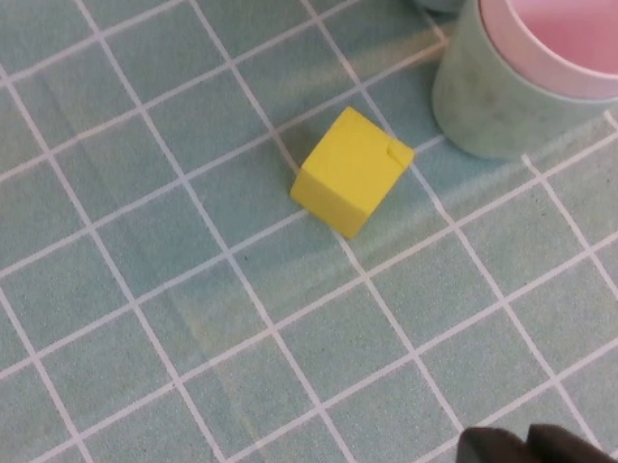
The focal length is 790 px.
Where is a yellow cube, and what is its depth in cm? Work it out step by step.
Location: (352, 170)
Endpoints: (316, 216), (381, 130)
Apparent span = √((381 − 316)² + (216 − 130)²) = 108 px
Physical span ≈ 4.6 cm
Distance from the camera = focal length × physical span ÷ apparent span = 790 × 4.6 ÷ 108 = 33.6 cm
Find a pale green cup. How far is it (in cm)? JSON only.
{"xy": [510, 102], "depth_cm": 30.3}
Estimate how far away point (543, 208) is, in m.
0.364
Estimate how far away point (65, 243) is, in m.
0.349
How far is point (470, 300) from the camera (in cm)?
35.2
